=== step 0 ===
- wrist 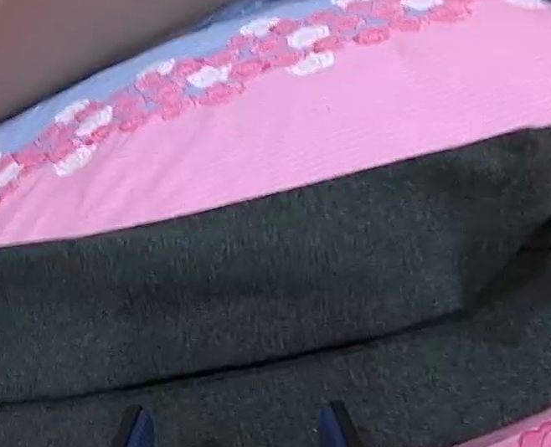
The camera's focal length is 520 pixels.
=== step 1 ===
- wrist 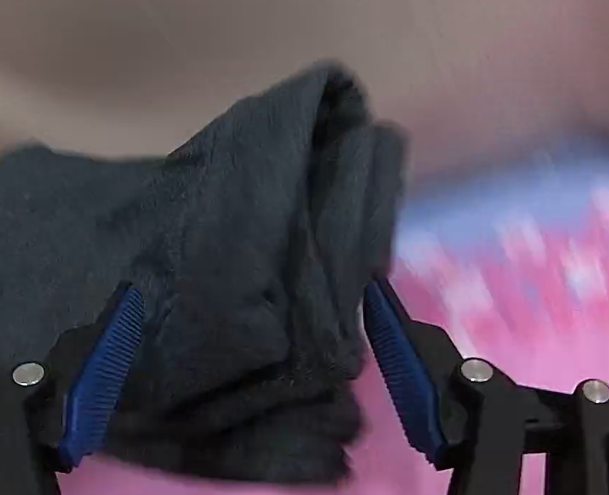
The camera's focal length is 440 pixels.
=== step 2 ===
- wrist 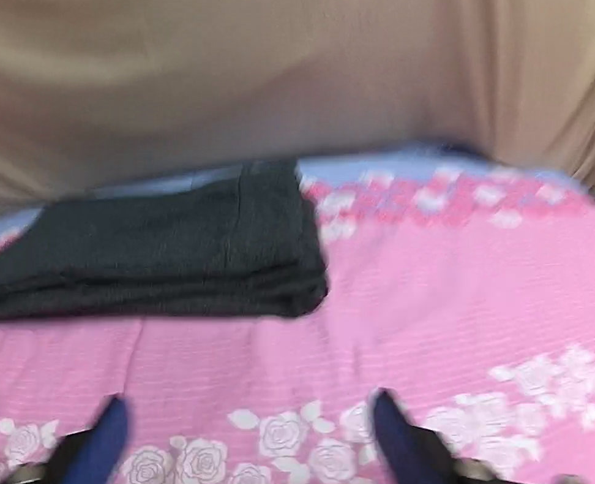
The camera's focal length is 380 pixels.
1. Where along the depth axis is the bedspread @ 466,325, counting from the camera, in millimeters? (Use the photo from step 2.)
231 mm
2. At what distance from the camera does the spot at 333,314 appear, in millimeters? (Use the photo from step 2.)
248 mm
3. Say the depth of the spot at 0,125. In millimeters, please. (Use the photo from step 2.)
341 mm
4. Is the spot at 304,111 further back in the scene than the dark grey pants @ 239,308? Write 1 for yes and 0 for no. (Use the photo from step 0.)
1
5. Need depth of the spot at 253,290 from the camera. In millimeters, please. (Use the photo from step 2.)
239 mm
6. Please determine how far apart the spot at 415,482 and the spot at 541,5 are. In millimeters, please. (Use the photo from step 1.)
327 mm
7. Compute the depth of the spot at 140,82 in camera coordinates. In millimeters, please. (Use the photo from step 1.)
298 mm
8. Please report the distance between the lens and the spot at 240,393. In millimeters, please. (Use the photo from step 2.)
194 mm
